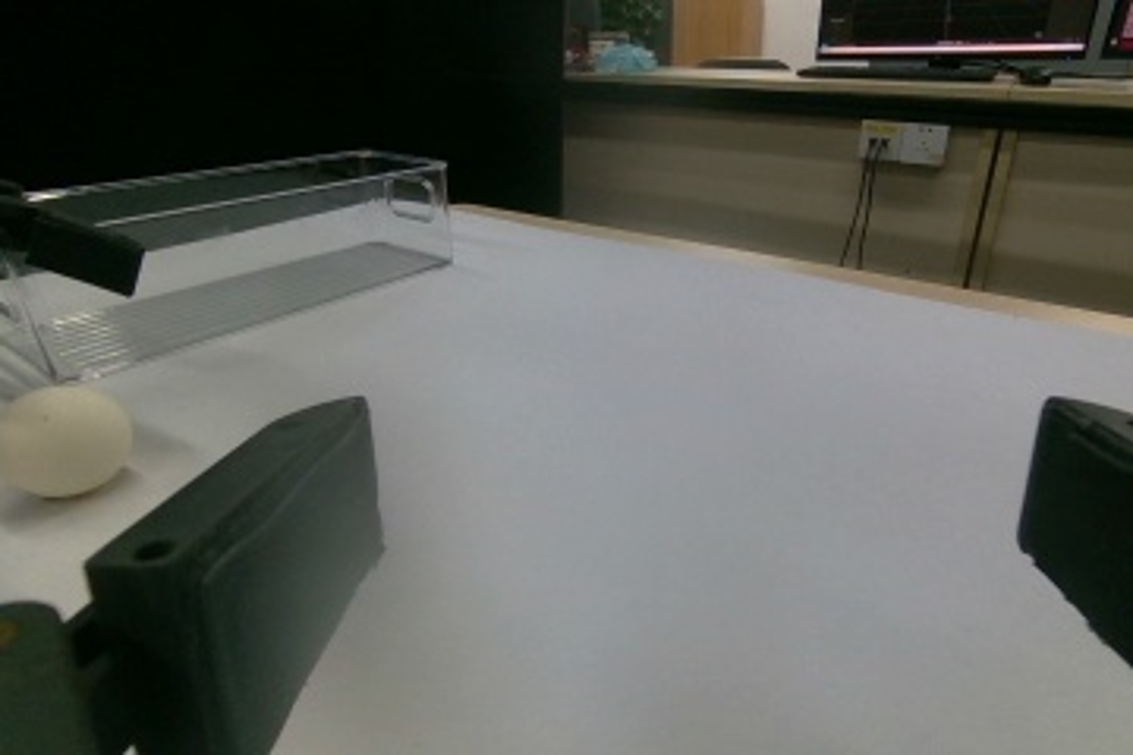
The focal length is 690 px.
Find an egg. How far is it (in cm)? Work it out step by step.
Pixel: (64, 432)
Edge pixels: (61, 388), (61, 495)
Span in the image = 495 - 388 = 107 px
Actual span ~ 3.7 cm
Depth = focal length * actual span / span in the image = 690 * 3.7 / 107 = 23.9 cm
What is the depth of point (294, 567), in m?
0.07
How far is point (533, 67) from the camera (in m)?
1.28
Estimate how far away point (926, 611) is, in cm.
20.3
